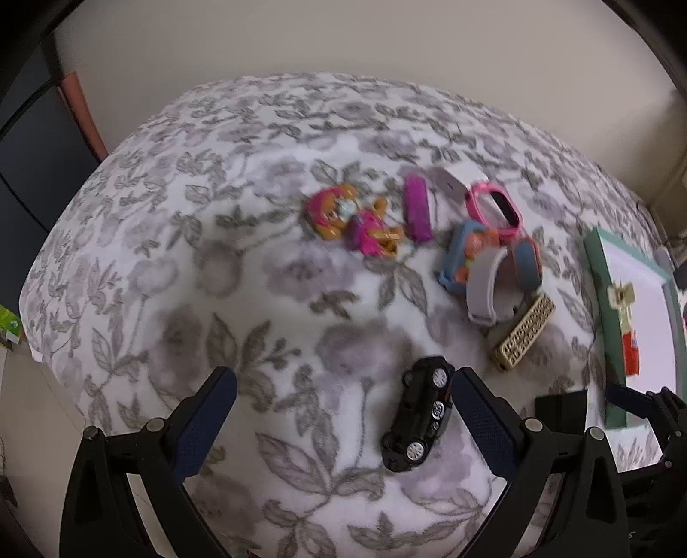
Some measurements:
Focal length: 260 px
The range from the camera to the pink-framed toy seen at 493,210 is 0.231 m.
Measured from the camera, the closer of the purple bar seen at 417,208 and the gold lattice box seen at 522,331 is the gold lattice box.
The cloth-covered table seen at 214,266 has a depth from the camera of 0.203 m.
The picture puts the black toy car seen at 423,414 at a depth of 0.129 m.
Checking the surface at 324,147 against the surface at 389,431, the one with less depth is the surface at 389,431.
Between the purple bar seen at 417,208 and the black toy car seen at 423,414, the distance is 0.168 m.
